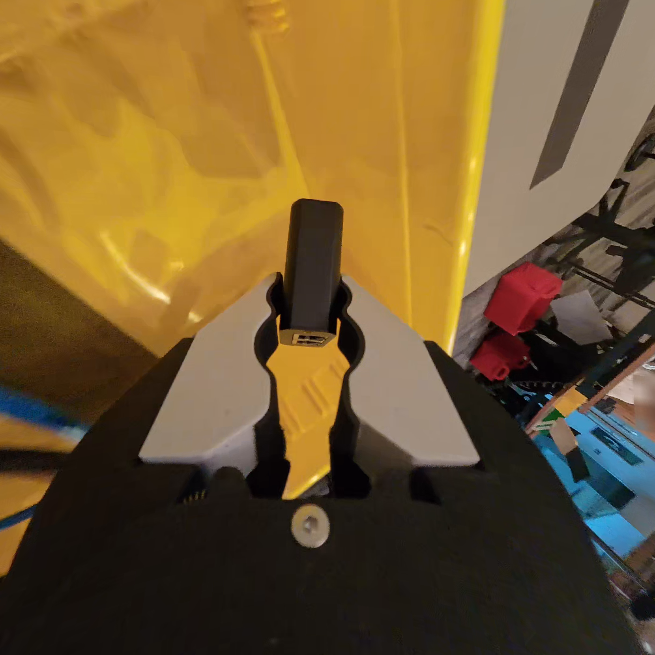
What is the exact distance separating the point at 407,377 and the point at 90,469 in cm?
7.1

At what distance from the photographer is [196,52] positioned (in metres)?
0.117

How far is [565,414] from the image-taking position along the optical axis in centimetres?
280.0

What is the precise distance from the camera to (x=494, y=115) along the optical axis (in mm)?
234

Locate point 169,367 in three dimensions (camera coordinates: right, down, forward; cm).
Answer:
(-4.2, 1.0, 8.2)

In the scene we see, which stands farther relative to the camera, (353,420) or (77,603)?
(353,420)

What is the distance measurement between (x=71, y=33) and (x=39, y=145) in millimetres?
40

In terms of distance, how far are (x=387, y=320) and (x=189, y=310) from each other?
0.451 ft

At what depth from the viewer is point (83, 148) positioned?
0.116 m

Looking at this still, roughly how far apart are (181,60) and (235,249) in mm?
90

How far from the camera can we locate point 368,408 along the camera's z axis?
7.5cm

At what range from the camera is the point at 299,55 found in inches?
4.39

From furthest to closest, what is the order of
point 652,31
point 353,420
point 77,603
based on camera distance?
1. point 652,31
2. point 353,420
3. point 77,603

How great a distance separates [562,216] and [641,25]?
196 mm

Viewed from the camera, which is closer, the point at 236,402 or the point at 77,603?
the point at 77,603

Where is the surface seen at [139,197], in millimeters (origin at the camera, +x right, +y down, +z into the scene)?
(-86, -60, 137)

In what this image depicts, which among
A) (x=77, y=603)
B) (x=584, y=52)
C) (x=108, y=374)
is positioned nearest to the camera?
(x=77, y=603)

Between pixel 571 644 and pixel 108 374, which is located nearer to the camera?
pixel 571 644

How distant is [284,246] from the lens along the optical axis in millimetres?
203

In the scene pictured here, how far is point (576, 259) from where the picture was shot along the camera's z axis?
2963 mm

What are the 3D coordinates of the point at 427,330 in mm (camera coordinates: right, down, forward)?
(55, 1, 181)

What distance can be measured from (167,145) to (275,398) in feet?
0.408

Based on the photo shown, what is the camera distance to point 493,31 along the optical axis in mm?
67
